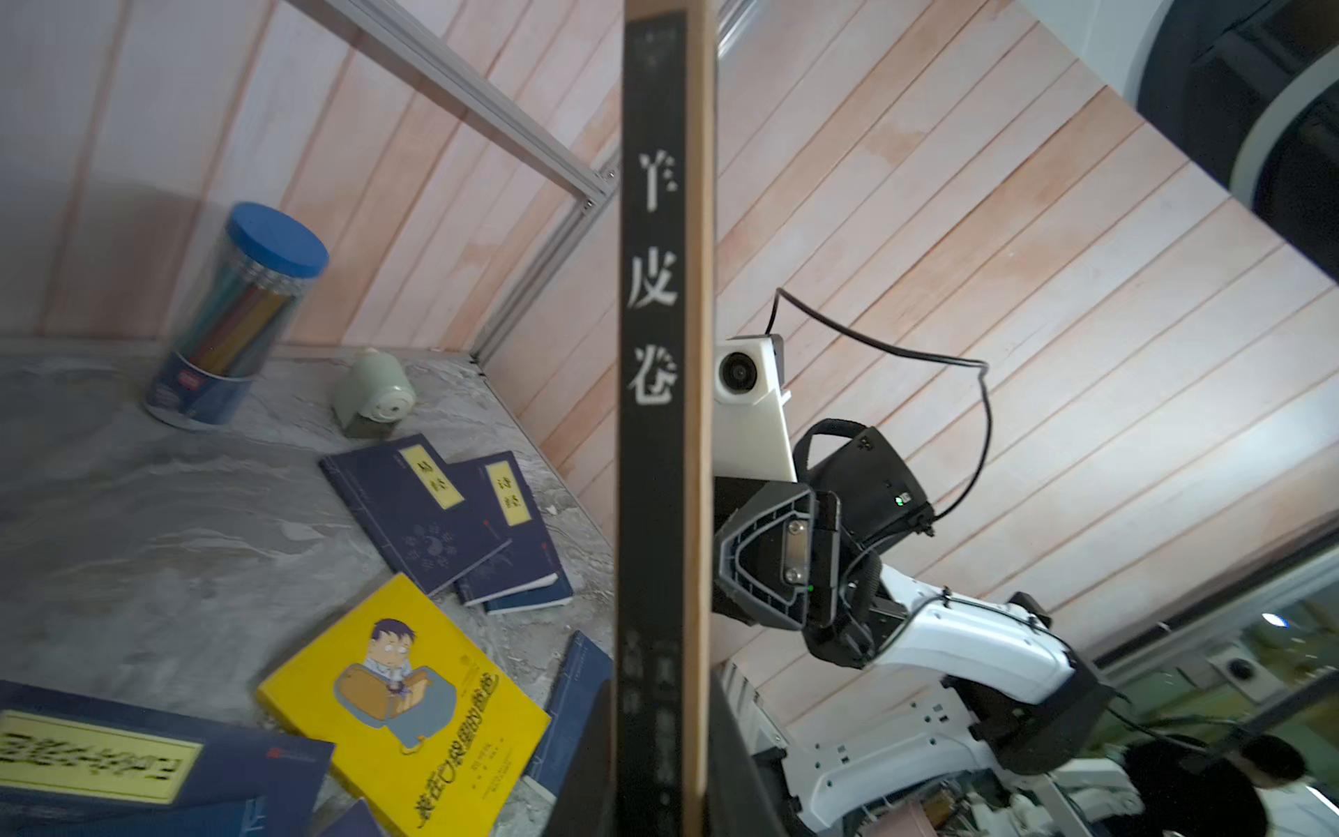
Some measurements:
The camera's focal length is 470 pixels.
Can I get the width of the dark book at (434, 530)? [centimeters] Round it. Best guess: 11 centimeters.
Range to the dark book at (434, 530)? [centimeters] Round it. That's 54 centimeters.
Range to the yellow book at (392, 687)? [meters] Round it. Close to 0.41 meters.
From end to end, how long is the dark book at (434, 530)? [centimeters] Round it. About 18 centimeters.
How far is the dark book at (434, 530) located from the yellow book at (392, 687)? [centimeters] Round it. roughly 17 centimeters
